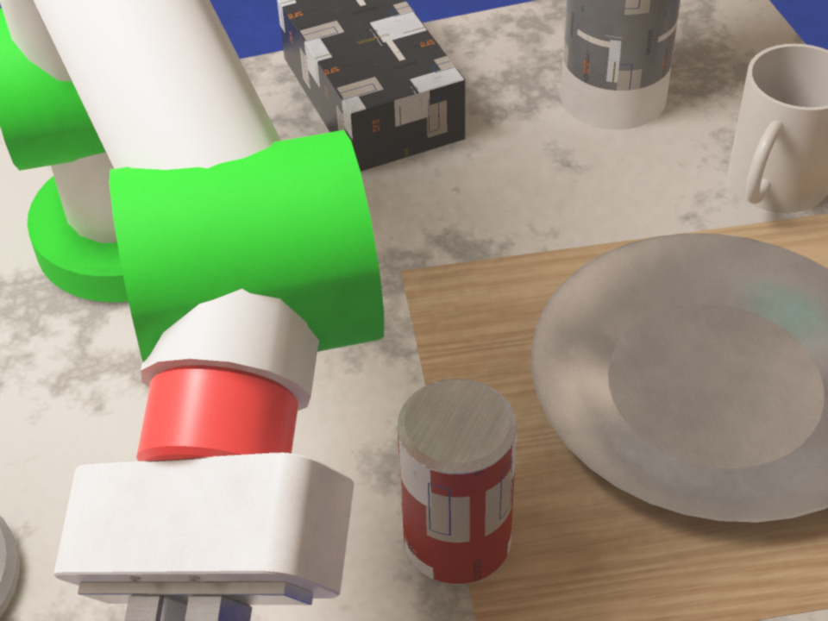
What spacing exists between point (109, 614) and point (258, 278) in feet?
0.955

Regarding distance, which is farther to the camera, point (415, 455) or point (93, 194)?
point (93, 194)

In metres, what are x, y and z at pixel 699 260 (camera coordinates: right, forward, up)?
(0.205, 0.969, 0.036)

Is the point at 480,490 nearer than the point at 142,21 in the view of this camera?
No

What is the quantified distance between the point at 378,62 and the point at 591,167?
18.8 centimetres

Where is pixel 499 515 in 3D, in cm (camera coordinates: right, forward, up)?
(4.9, 77.1, -11.7)

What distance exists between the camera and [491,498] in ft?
2.461

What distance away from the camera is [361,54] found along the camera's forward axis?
1069 mm

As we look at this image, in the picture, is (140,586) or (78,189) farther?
(78,189)

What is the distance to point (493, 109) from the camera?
1116mm

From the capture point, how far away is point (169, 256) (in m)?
0.613

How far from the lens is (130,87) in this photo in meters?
0.650

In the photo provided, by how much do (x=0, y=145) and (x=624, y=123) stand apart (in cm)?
51.0

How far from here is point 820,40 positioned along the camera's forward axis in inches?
90.44

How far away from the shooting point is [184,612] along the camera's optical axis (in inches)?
24.18

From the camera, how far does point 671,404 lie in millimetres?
895

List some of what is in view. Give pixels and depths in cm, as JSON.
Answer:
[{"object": "mug", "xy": [783, 130], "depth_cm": 96.8}, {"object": "box", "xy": [374, 76], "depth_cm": 105.0}]

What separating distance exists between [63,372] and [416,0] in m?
1.610
